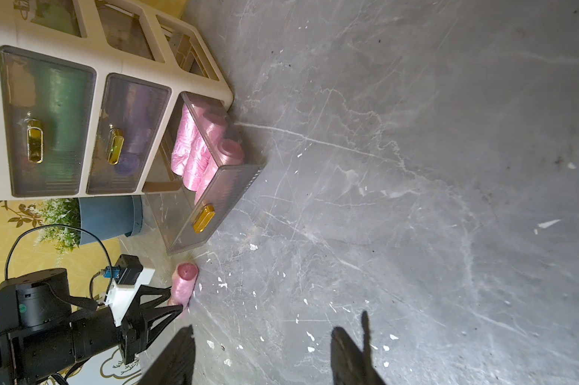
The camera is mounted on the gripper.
(1) Looking at this frame, how far are the fingertips from the shiny gold handle @ (x=117, y=136)? Reply in plain English.
Solution: The Euclidean distance from the gripper fingertips to the shiny gold handle @ (x=117, y=136) is 29 centimetres.
(2) The outer pink roll @ (x=187, y=269) left of the gripper?
Solution: Yes
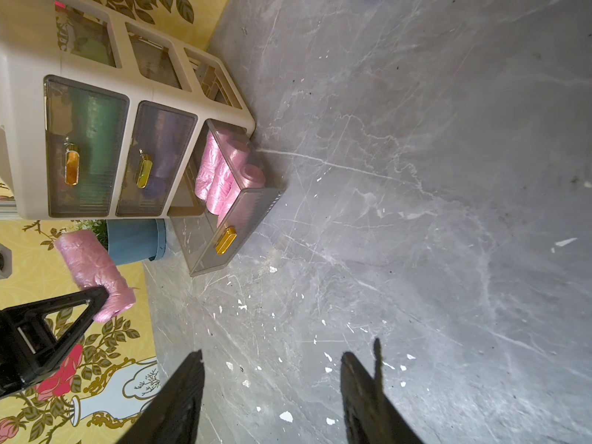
(3) Looking at this frame, how far are the fingertips from the outer pink roll @ (x=91, y=265)? Reply in plain English.
Solution: The Euclidean distance from the gripper fingertips to the outer pink roll @ (x=91, y=265) is 24 centimetres.
(4) The shiny gold handle @ (x=229, y=236) left of the gripper?
Solution: Yes
